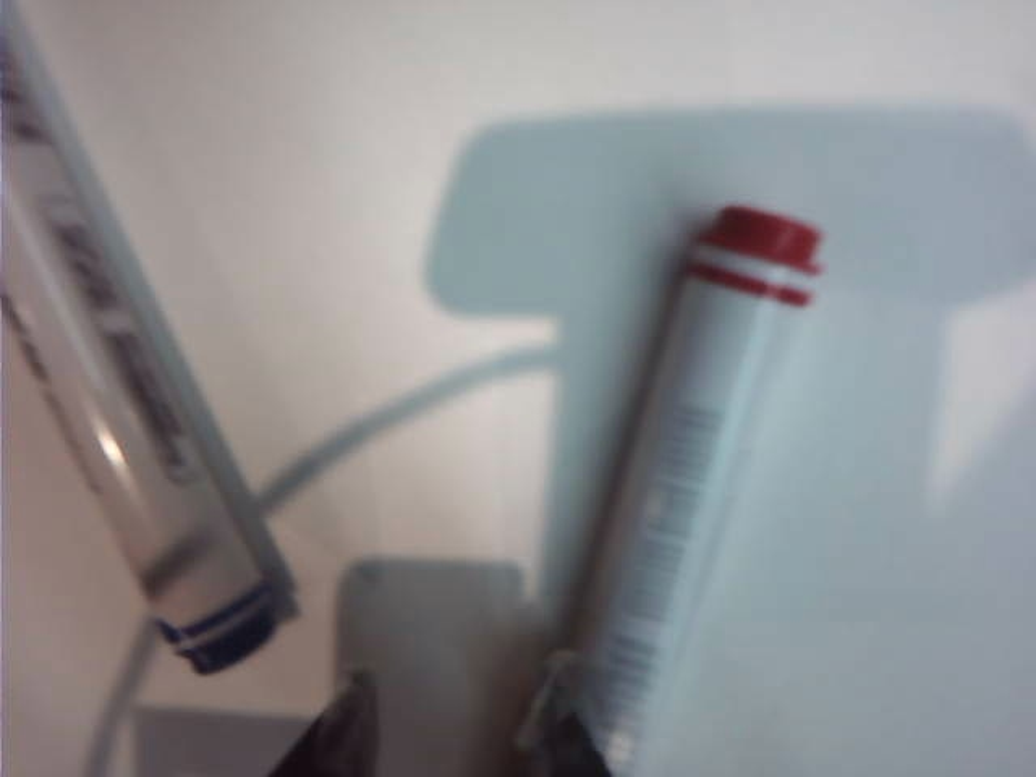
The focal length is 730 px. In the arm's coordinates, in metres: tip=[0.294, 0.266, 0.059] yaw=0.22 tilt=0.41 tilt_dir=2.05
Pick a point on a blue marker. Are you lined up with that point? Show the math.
Blue marker: at (114, 373)
Spot straight below the gripper: (487, 600)
Error right in the picture ≈ -0.051 m
Error up in the picture ≈ 0.036 m
Picture right, in the arm's axes = (cos(yaw), sin(yaw)) = (cos(0.22), sin(0.22)) = (0.976, 0.218)
Picture up, in the arm's axes = (-sin(yaw), cos(yaw)) = (-0.218, 0.976)
Move = error right × picture right + error up × picture up = -0.051 × (0.976, 0.218) + 0.036 × (-0.218, 0.976) = (-0.058, 0.024) m
New position = tip + move = (0.294, 0.266) + (-0.058, 0.024) = (0.236, 0.290) m
Length of the move = √((-0.058)² + 0.024²) = 0.063 m
Lined up (within 0.02 m)? 0.063 ≥ 0.02, so no
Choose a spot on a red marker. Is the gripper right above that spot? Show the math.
Red marker: at (696, 455)
Spot straight below the gripper: (487, 600)
Error right in the picture ≈ 0.030 m
Error up in the picture ≈ 0.028 m
Picture right, in the arm's axes = (cos(yaw), sin(yaw)) = (cos(0.22), sin(0.22)) = (0.976, 0.218)
Picture up, in the arm's axes = (-sin(yaw), cos(yaw)) = (-0.218, 0.976)
Move = error right × picture right + error up × picture up = 0.030 × (0.976, 0.218) + 0.028 × (-0.218, 0.976) = (0.023, 0.034) m
New position = tip + move = (0.294, 0.266) + (0.023, 0.034) = (0.317, 0.300) m
Length of the move = √(0.023² + 0.034²) = 0.041 m
Lined up (within 0.02 m)? 0.041 ≥ 0.02, so no
